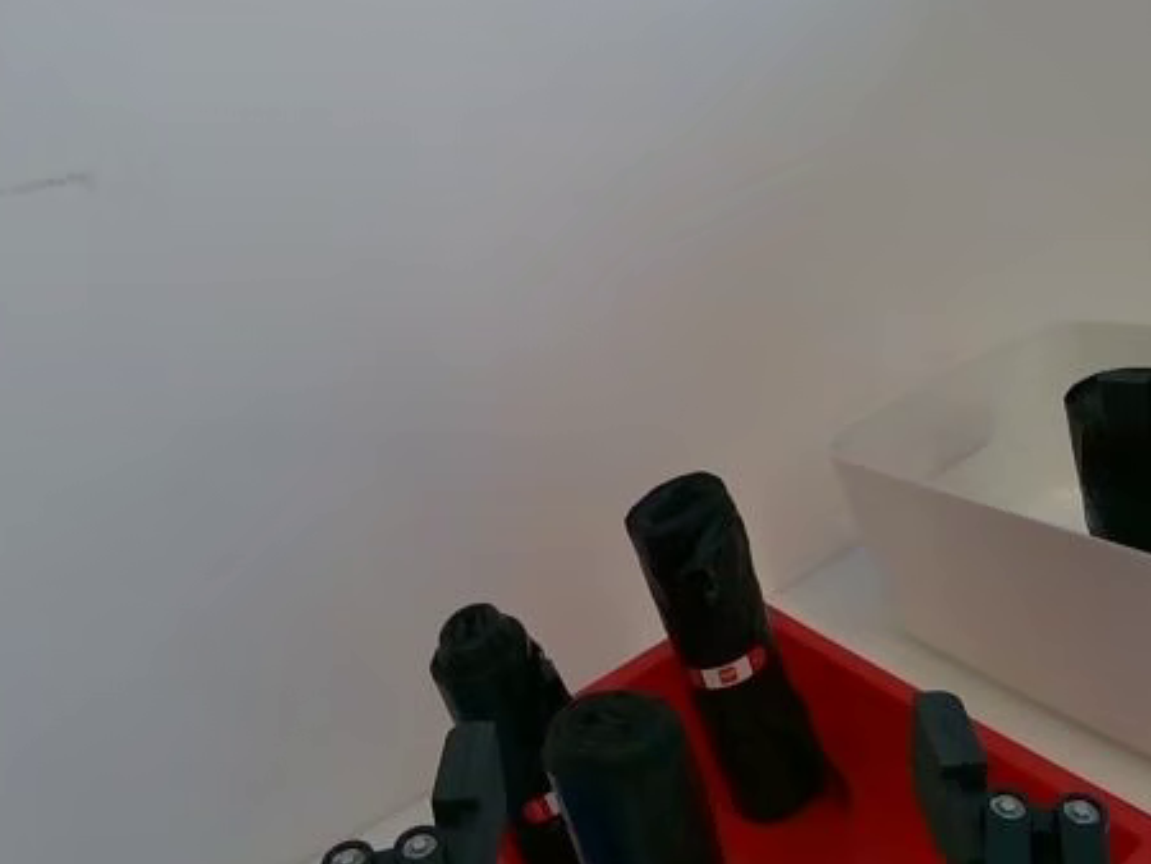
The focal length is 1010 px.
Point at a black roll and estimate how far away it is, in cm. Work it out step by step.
Location: (686, 527)
Edge pixels: (684, 665), (770, 631)
Apparent size = sqrt((770 - 684)**2 + (665 - 631)**2) = 92 px
Real size ~ 3.8 cm
Distance from the camera = focal length * real size / apparent size = 1010 * 3.8 / 92 = 41.7 cm
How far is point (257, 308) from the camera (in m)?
0.46
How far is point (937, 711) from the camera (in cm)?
17.5
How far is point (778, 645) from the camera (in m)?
0.47
